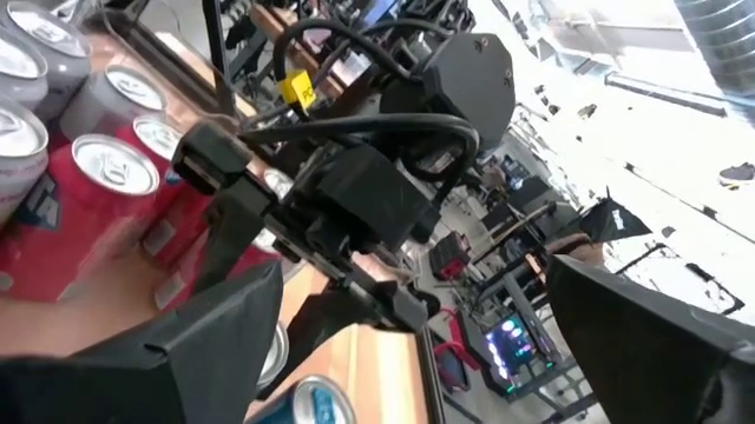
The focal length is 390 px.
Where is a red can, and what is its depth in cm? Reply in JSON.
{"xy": [85, 205], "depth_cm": 23.8}
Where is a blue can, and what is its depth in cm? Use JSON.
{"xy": [313, 404], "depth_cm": 11.6}
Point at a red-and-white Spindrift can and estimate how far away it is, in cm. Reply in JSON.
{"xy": [119, 95], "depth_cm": 31.8}
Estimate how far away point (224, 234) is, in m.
0.208
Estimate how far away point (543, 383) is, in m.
3.113
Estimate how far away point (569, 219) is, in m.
3.807
